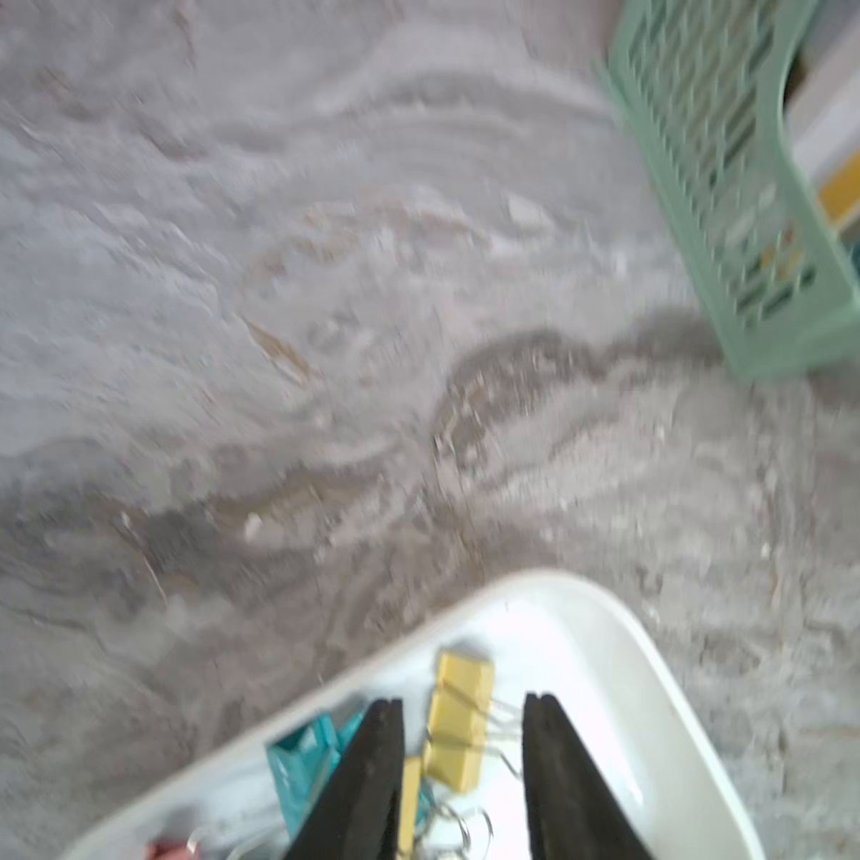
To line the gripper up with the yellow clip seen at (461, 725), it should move 0.0 cm left and 12.3 cm down.
